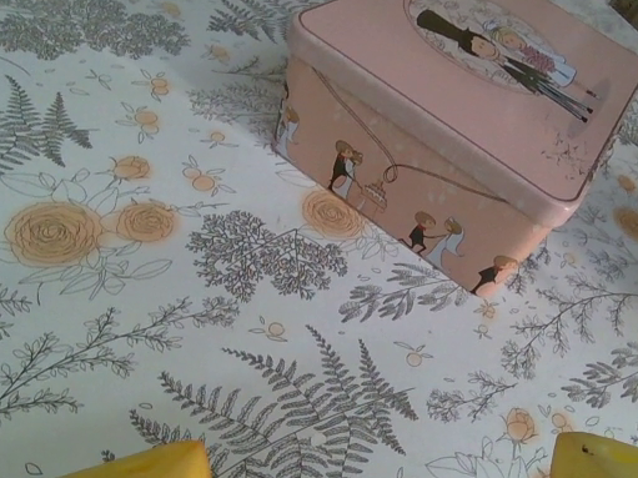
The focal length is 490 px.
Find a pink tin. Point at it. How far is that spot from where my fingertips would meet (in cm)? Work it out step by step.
Where the fingertips would meet: at (380, 462), depth ≈ 9.4 cm
Pink tin: at (457, 111), depth ≈ 24.8 cm
Ahead = object depth - fingertip depth = 24.8 - 9.4 = 15.4 cm
Right of the fingertips ≈ 4.2 cm
Down from the fingertips ≈ -12.3 cm
Total distance = sqrt(ahead^2 + right^2 + down^2) = sqrt(15.4^2 + 4.2^2 + (-12.3)^2) = 20.2 cm
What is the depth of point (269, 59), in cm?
37.1
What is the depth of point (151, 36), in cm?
34.1
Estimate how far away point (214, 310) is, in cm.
23.8
